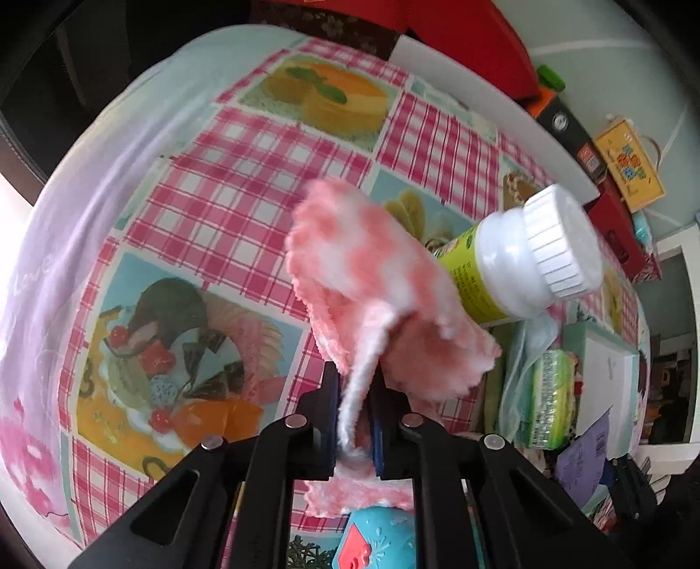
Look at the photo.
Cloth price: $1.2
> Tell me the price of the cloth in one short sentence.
The cloth costs $1.2.
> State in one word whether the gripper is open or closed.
Closed
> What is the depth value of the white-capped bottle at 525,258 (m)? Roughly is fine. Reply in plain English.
It's 0.09 m away.
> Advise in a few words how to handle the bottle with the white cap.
Grip its body gently, without squeezing.
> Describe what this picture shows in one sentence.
A black gripper holds a pink and white cloth over a table with a checked, food-themed tablecloth, with a white-capped bottle and other small items nearby.
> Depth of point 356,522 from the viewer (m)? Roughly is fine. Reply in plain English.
It's 0.11 m away.
